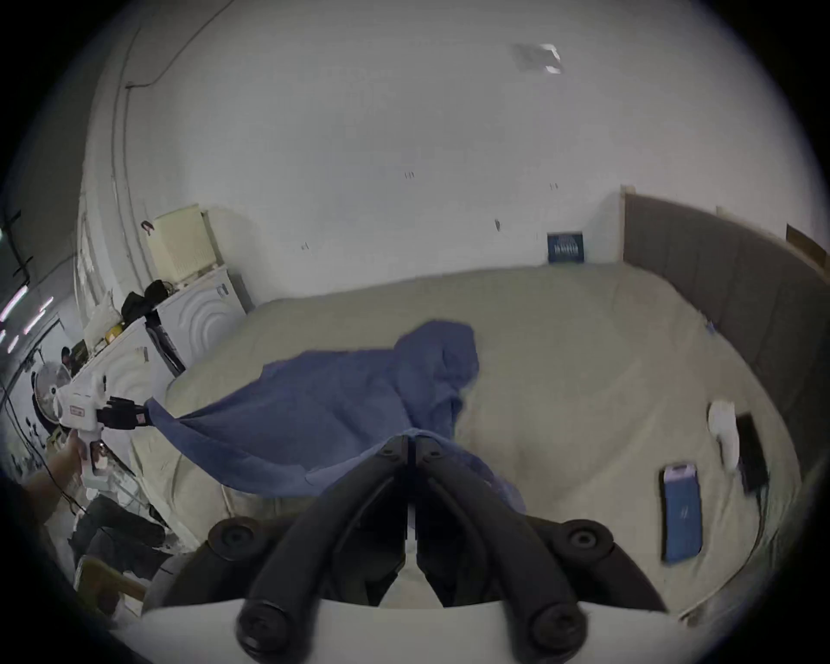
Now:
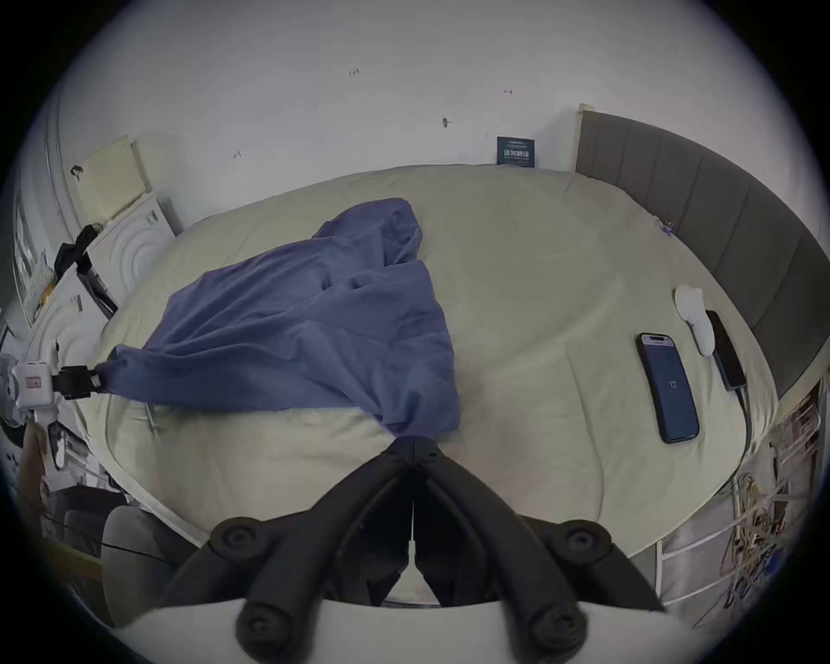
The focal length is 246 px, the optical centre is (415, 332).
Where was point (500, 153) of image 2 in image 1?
[551, 250]
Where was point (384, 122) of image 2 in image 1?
[442, 226]
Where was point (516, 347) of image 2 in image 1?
[551, 493]
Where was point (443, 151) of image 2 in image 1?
[497, 253]
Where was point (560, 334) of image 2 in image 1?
[591, 479]
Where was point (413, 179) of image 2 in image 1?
[472, 292]
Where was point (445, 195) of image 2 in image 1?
[502, 317]
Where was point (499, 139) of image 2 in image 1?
[549, 237]
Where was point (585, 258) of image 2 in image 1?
[627, 389]
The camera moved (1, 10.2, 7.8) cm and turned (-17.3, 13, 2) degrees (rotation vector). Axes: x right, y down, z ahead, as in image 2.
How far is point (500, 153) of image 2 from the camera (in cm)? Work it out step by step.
Same point in image 1: (551, 250)
Lens distortion: too large to triangulate
Depth by eye ≈ 84.9 cm
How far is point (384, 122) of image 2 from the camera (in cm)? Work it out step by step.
Same point in image 1: (442, 226)
Lens distortion: too large to triangulate
Depth by eye ≈ 76.0 cm
